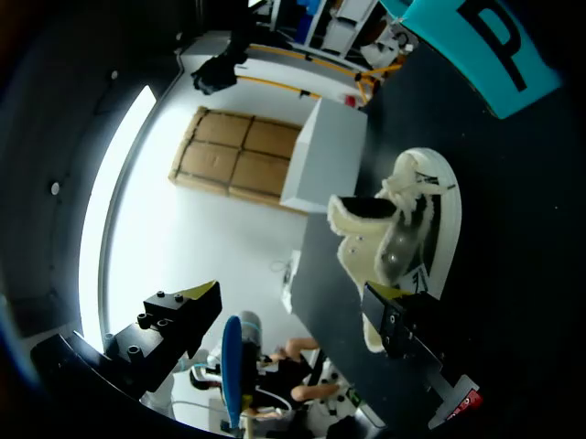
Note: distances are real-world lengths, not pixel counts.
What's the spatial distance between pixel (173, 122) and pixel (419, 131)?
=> approximately 2.20 m
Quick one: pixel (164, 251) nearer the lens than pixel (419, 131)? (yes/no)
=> no
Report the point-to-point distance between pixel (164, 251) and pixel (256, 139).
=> approximately 1.31 m
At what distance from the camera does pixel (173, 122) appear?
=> approximately 1.60 m
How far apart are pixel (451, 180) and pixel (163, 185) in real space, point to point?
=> approximately 1.97 m
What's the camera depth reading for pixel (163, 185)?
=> approximately 1.52 m
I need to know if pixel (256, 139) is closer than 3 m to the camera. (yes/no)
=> yes
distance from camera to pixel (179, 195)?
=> approximately 1.55 m
